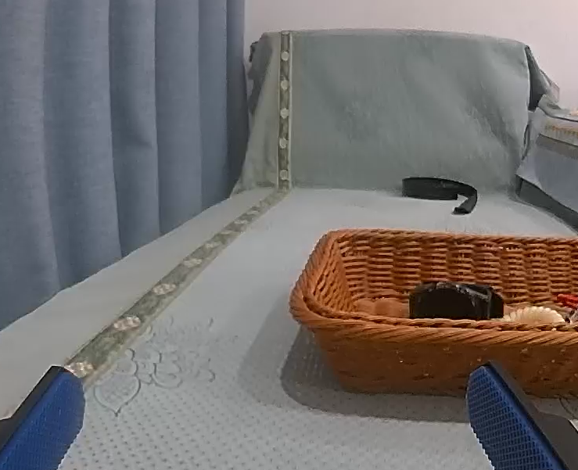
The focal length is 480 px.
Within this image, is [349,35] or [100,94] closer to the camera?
[100,94]

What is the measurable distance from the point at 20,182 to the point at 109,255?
246mm

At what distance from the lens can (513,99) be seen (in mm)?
1185

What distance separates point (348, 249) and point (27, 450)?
13.95 inches

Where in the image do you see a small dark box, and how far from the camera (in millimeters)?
(456, 302), 296 millimeters

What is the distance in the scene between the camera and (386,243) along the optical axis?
41.6 centimetres

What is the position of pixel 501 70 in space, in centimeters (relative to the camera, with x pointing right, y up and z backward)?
(59.3, 45.5, -119.1)

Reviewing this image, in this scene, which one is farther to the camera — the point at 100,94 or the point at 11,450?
the point at 100,94

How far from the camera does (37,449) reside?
82 millimetres

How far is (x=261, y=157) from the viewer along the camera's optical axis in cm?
128.5

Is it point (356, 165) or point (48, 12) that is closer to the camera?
point (48, 12)

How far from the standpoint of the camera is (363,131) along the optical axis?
1243 millimetres

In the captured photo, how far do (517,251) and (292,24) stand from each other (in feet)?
4.011

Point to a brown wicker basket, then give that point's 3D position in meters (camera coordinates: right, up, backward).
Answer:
(472, 257), at (0.160, -0.020, -0.399)

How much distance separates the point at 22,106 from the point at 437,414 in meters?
0.542

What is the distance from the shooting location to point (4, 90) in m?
0.483

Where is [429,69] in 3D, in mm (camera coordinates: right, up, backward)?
(384, 449, -1215)

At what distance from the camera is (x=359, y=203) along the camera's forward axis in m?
0.994

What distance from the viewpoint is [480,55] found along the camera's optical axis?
119.6 centimetres
